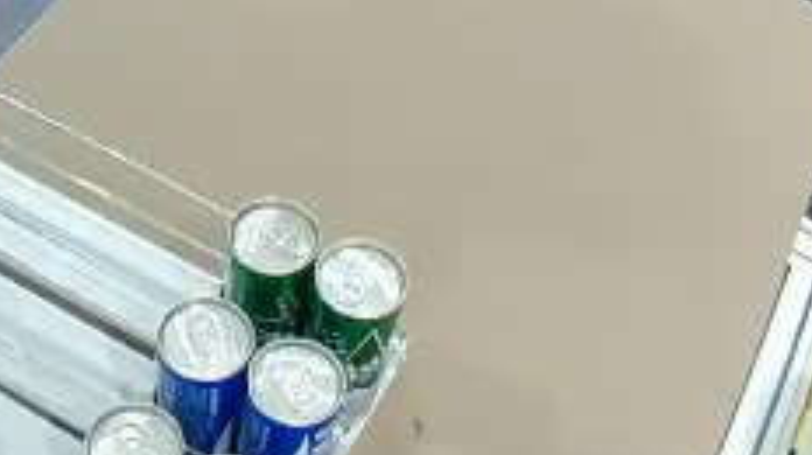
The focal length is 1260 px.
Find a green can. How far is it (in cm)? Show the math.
Pixel: (358, 271)
Endpoints: (349, 375), (364, 243)
Span in the image = sqrt((364 - 349)**2 + (375 - 243)**2) = 133 px
Real span ~ 7.6 cm
Depth = focal length * real span / span in the image = 1260 * 7.6 / 133 = 72.0 cm
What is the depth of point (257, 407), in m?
0.643
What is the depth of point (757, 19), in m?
1.018
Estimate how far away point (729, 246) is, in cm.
89.1
